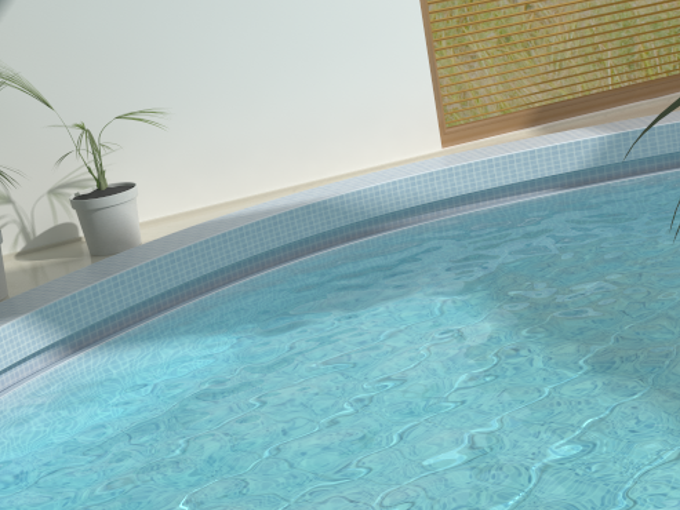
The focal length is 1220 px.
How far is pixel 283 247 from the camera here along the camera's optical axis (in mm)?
7656

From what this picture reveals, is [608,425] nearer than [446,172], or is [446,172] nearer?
[608,425]

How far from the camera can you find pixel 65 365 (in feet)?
21.2

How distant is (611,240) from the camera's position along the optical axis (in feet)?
22.7

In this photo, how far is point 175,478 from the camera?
489cm

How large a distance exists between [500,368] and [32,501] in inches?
79.9

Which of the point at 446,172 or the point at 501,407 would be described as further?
the point at 446,172

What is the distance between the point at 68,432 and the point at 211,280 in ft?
6.43

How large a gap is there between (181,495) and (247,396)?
93cm

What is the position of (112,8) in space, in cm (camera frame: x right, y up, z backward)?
(-144, 156, -779)

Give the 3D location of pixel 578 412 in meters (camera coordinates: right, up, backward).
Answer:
(0.94, -0.62, -4.81)

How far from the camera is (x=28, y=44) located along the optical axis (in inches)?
302

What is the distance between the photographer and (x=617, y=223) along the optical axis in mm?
7213

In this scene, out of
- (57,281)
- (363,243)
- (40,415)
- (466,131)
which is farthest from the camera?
(466,131)

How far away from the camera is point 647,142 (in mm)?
8105

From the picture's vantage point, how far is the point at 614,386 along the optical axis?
4987mm

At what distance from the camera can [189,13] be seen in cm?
796

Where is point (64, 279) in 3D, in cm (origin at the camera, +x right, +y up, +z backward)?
(-152, -13, -682)

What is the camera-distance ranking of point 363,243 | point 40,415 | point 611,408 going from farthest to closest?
point 363,243 → point 40,415 → point 611,408

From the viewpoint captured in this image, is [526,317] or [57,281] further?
[57,281]

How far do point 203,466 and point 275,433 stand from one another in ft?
1.14

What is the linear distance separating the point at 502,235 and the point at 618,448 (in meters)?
3.07

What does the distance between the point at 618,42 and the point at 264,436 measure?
11.6 meters
